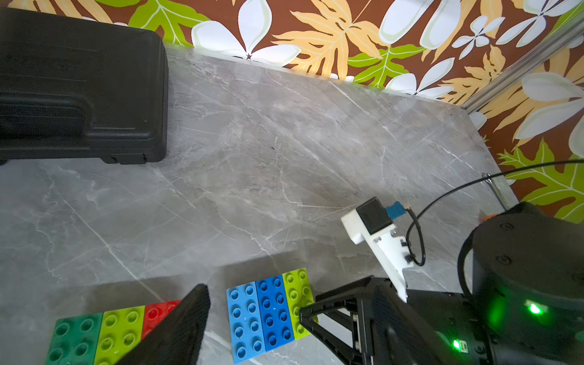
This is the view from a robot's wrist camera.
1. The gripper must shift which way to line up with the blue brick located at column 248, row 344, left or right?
left
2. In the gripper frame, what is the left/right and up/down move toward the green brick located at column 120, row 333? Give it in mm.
left: 150, down: 106
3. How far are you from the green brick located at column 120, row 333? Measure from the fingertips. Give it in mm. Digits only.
188
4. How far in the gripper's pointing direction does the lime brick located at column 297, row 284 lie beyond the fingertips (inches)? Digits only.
4
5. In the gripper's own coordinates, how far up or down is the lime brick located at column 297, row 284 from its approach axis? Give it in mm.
down: 124
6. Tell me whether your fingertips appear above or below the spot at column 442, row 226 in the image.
below
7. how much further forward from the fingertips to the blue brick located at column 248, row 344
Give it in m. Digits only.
0.05
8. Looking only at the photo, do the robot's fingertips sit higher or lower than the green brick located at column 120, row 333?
higher
